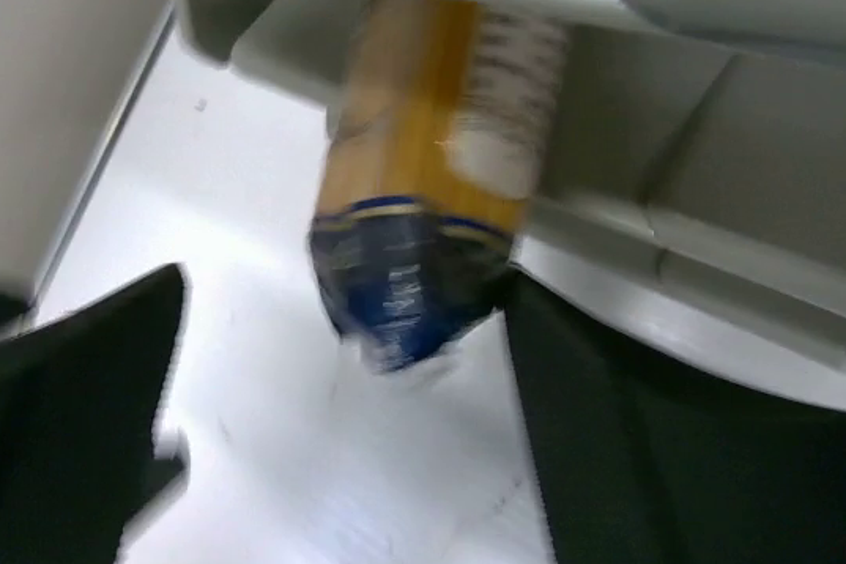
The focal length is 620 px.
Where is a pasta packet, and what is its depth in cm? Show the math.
Location: (451, 89)
Endpoints: (326, 162), (527, 210)
Apparent span = √((527 - 326)² + (210 - 162)²) = 207 px
Actual span ≈ 4.2 cm
Depth = focal length × actual span / apparent span = 620 × 4.2 / 207 = 12.6 cm
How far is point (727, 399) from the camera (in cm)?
7.2
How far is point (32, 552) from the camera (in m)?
0.08
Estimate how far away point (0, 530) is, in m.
0.08
